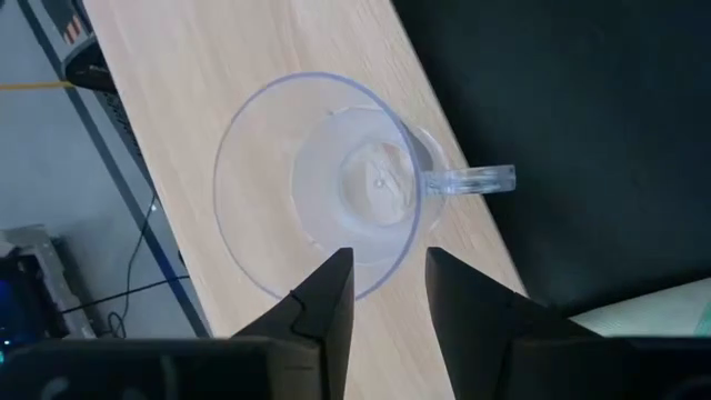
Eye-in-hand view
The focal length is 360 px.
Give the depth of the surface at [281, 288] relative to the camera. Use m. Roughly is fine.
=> Maybe 0.22 metres.
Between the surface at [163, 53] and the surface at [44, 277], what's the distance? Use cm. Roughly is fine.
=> My estimate is 217 centimetres.
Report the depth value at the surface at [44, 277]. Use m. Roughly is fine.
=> Depth: 1.78 metres.
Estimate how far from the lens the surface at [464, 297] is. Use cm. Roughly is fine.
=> Estimated at 8 centimetres.
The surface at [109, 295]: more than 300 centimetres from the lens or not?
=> No.
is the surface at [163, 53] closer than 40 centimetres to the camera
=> Yes.
